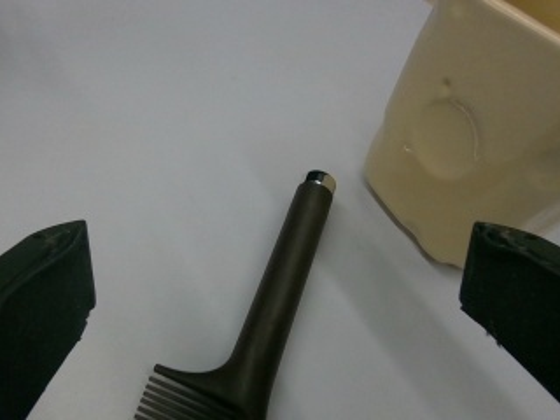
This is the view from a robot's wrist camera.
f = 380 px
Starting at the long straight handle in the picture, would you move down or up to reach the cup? up
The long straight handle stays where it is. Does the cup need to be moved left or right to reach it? left
